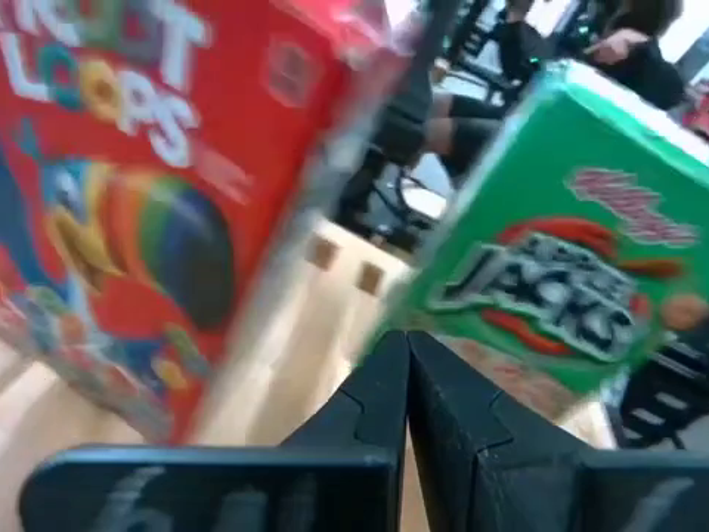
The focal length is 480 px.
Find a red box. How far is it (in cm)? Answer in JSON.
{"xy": [145, 113], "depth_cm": 8.3}
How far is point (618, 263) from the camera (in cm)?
13.2
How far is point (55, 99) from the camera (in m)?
0.088
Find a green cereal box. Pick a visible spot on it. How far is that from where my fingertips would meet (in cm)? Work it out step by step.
Where the fingertips would meet: at (411, 353), depth ≈ 11.0 cm
Green cereal box: at (607, 231), depth ≈ 12.8 cm
Ahead = object depth − fingertip depth = 12.8 − 11.0 = 1.8 cm
Right of the fingertips ≈ 5.5 cm
Down from the fingertips ≈ -3.0 cm
Total distance = √(ahead² + right² + down²) = √(1.8² + 5.5² + (-3.0)²) = 6.5 cm
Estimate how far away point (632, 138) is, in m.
0.115
